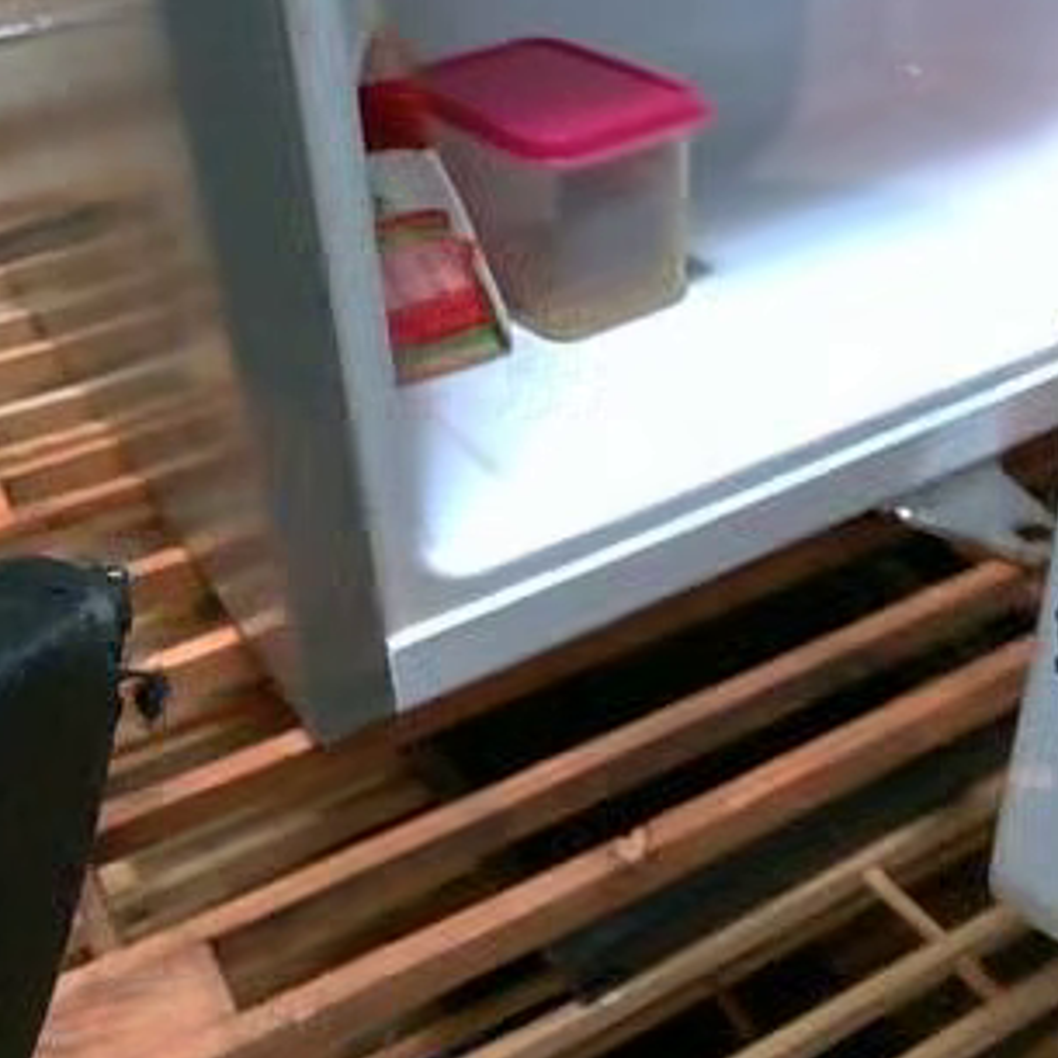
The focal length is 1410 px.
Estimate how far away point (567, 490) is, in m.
0.388
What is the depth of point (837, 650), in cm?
39.9
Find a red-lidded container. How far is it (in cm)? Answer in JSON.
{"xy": [560, 137], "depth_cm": 41.4}
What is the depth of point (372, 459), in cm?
32.8
